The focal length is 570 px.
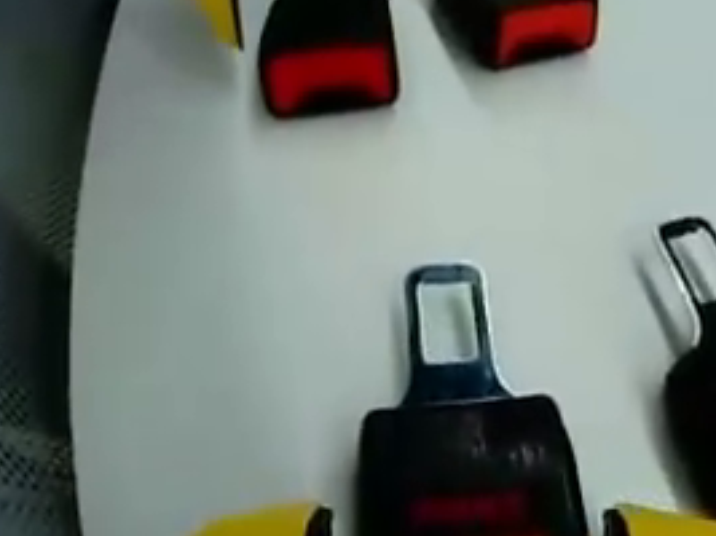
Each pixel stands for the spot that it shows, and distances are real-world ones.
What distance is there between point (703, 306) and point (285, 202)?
143 mm

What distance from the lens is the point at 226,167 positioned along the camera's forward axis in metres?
0.213

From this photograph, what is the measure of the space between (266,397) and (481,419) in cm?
6.9

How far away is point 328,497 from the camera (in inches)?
5.81

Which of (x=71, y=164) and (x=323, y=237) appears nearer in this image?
(x=323, y=237)

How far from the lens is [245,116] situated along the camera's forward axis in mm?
226

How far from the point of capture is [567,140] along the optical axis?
0.667ft

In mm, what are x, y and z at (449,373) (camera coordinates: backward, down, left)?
(-154, 29, -25)

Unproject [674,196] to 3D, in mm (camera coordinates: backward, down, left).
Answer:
(-185, -26, -116)

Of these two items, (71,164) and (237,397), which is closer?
(237,397)

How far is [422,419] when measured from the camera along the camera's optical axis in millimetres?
125

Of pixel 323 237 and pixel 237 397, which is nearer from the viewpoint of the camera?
pixel 237 397

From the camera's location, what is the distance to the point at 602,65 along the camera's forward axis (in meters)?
0.225

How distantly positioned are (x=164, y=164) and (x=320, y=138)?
0.064 m

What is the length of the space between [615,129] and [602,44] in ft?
0.194

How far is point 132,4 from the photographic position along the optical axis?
291 millimetres

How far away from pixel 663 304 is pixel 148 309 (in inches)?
6.68

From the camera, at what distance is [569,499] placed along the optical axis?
0.359ft

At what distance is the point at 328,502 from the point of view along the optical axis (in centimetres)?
14.7

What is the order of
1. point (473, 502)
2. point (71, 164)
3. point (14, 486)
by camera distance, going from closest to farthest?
point (473, 502)
point (14, 486)
point (71, 164)

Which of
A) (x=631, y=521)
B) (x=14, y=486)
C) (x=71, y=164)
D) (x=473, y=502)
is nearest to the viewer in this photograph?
(x=631, y=521)

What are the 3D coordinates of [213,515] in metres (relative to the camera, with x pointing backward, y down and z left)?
(-0.147, 0.070, 0.043)

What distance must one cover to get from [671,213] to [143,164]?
0.673 feet
